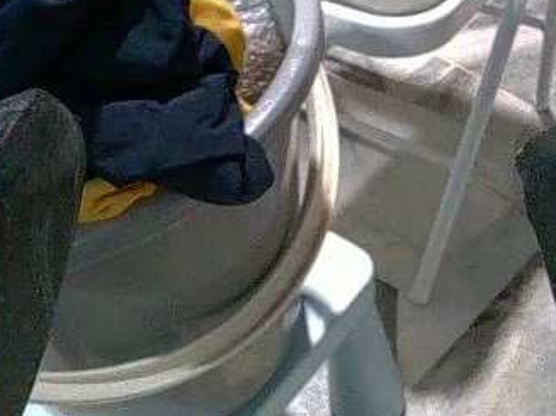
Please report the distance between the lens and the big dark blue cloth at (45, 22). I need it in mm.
It's 263 millimeters away.

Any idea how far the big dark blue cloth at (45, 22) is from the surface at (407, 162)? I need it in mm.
approx 835 millimeters

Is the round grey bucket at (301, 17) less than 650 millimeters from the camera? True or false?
true

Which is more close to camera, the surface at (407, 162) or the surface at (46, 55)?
Going with the surface at (46, 55).

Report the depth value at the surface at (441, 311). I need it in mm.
Maybe 898 millimeters.

